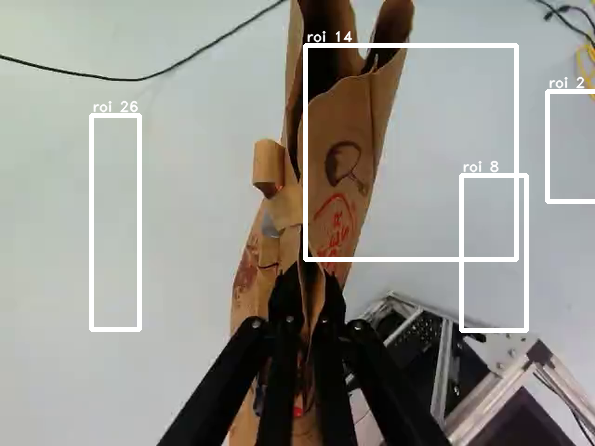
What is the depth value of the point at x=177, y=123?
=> about 95 cm
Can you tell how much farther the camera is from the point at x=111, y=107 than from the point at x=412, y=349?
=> about 53 cm
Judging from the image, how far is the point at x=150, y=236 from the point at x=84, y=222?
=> about 30 cm
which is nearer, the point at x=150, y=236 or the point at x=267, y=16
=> the point at x=150, y=236
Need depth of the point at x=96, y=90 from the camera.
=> about 99 cm
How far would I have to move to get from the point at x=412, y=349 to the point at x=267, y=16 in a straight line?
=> about 144 cm
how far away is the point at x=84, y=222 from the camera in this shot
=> about 89 cm
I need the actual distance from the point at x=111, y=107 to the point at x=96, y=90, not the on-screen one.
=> about 13 cm
